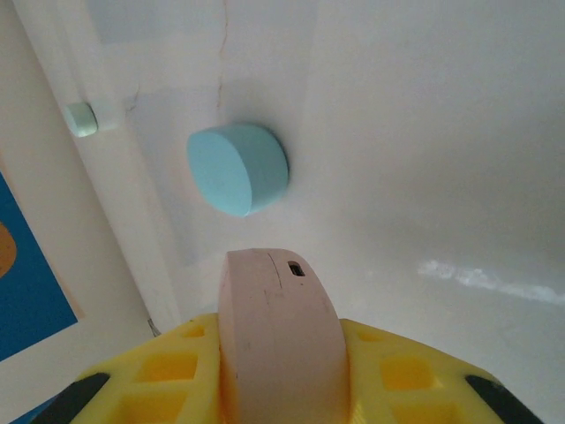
Find the depth of the spot at (x=78, y=101). No need to be exact. Answer: About 0.47 metres.
Say the depth of the spot at (x=241, y=232). No need to be exact. Answer: About 0.22 metres.
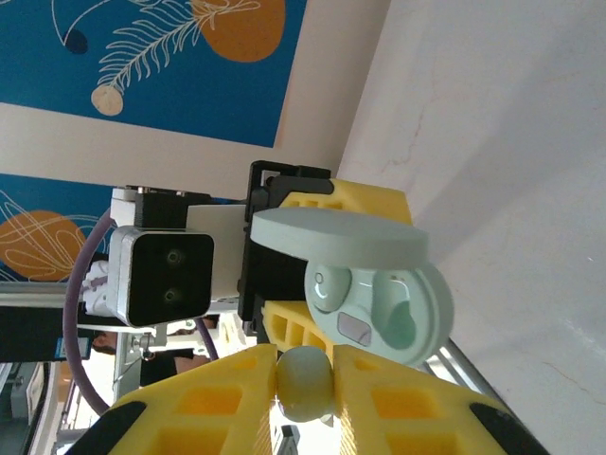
Find the depth of the spot at (x=275, y=136). No need to be exact. Answer: About 0.75 metres.
Say the depth of the spot at (x=346, y=251). No need to be exact. Answer: About 0.09 metres.
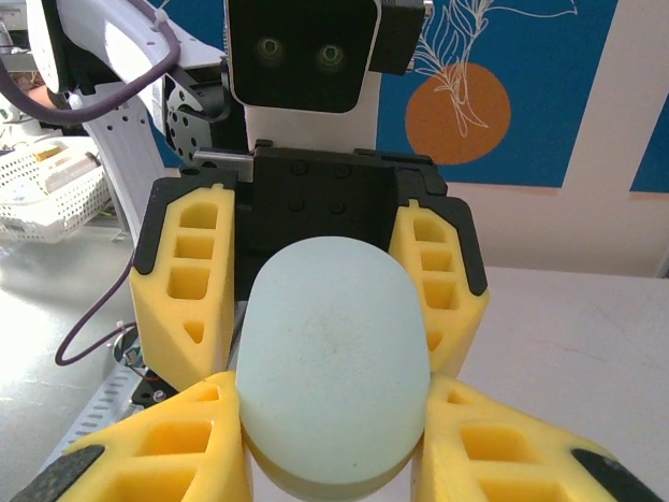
Find the depth of the spot at (x=217, y=295). No need to be exact. Answer: About 0.11 metres.
Say the depth of the spot at (x=128, y=132). No need to be exact. Answer: About 0.43 metres.
